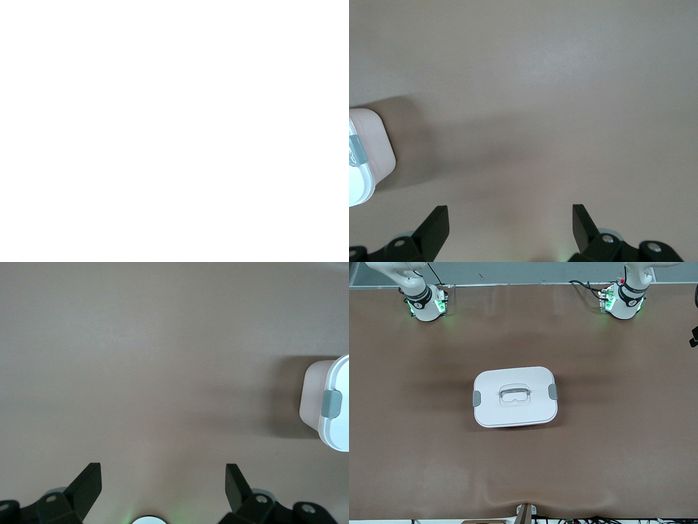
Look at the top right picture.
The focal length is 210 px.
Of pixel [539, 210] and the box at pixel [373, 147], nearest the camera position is the box at pixel [373, 147].
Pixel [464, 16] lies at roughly 52 centimetres from the camera.
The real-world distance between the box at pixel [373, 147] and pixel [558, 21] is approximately 55 centimetres.
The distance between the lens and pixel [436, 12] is 52 centimetres.
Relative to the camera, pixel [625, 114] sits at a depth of 57 centimetres.
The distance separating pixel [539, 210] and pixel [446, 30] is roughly 57 centimetres.
